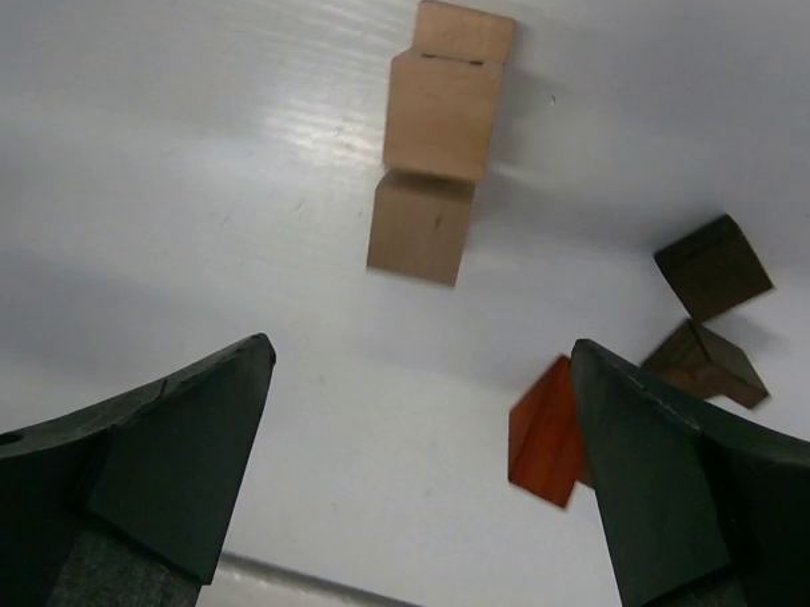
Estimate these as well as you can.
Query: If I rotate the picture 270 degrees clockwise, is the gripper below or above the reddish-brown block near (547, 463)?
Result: below
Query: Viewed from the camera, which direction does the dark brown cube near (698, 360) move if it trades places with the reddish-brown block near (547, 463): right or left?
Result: left
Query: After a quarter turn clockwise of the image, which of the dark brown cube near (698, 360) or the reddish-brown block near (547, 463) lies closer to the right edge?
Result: the dark brown cube
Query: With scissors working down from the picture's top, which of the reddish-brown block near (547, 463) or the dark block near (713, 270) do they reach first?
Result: the dark block
